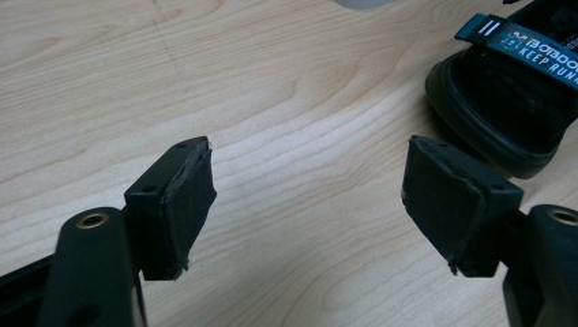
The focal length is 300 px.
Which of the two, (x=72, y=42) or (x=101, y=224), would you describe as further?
(x=72, y=42)

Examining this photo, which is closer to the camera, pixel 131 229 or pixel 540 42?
pixel 131 229

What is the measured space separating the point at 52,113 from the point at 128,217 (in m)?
0.146

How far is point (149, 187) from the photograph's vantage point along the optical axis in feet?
0.241

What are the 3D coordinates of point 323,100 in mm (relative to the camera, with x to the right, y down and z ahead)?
(23, -42, 197)

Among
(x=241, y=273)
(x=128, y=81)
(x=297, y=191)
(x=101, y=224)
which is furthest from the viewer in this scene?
(x=128, y=81)

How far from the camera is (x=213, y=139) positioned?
17.5 centimetres

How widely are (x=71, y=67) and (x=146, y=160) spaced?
8.8cm

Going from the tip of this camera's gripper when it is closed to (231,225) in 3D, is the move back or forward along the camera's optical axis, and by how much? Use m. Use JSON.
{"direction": "forward", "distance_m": 0.045}

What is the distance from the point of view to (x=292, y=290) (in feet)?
0.464

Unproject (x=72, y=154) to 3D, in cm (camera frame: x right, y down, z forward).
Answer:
(-11.9, -0.5, 16.1)

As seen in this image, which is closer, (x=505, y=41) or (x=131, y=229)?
(x=131, y=229)

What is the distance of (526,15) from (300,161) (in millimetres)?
158

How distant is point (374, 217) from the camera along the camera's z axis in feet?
0.534

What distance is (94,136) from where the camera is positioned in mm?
168

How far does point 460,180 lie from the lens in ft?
0.253

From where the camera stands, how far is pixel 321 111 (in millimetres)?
193

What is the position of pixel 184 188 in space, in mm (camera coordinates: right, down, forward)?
(-28, 7, 81)

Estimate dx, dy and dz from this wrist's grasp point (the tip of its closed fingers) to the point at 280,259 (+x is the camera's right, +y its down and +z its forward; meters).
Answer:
(-0.009, 0.052, 0.040)

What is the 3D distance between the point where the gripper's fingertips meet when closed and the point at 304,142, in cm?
7.3

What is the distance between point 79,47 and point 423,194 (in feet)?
0.745

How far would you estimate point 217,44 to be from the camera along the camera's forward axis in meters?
0.210

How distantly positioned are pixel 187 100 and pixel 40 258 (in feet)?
0.362

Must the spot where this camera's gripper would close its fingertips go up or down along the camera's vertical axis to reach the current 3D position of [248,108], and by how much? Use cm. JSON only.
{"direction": "up", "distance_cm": 3.1}

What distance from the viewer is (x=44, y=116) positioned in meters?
0.170

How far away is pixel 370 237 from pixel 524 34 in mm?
136

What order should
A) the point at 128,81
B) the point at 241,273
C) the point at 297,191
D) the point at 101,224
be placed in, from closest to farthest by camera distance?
the point at 101,224 → the point at 241,273 → the point at 297,191 → the point at 128,81
